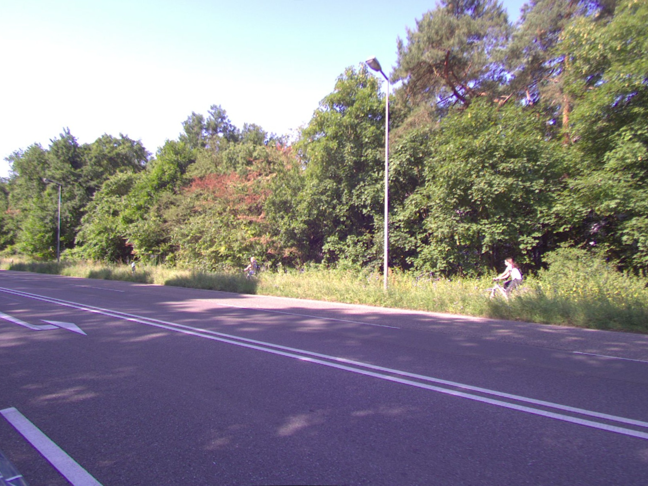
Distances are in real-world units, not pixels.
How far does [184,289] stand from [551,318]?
1466 centimetres

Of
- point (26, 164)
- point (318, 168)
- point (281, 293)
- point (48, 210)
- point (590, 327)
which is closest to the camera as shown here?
point (590, 327)

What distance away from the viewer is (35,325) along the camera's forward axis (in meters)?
7.80

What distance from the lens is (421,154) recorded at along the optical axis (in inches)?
756

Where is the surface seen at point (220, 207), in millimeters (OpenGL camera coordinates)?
(-7273, 2439, -27975)

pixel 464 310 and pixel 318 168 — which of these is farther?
pixel 318 168

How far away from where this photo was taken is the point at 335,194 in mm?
21340

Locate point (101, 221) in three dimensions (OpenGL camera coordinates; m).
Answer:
(-20.08, 1.92, -35.41)

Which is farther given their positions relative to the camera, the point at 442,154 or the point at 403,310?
the point at 442,154

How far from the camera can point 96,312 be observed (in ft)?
31.1

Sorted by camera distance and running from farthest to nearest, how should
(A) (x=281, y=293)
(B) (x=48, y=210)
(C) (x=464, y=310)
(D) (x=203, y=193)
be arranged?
(B) (x=48, y=210) > (D) (x=203, y=193) > (A) (x=281, y=293) > (C) (x=464, y=310)

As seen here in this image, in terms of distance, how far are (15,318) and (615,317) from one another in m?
13.1

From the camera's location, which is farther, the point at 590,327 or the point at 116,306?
the point at 116,306

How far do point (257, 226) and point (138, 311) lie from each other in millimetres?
13757

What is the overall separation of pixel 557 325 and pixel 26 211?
5917cm

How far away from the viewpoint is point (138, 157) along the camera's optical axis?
165ft

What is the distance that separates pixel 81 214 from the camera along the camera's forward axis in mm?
46523

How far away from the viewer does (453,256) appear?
17.5 meters

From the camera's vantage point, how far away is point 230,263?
23.9m

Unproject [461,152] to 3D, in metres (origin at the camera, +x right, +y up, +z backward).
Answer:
(5.82, 3.71, -17.50)

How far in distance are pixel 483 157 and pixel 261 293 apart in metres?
10.1

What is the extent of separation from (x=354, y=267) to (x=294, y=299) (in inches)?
279

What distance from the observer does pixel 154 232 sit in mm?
31152
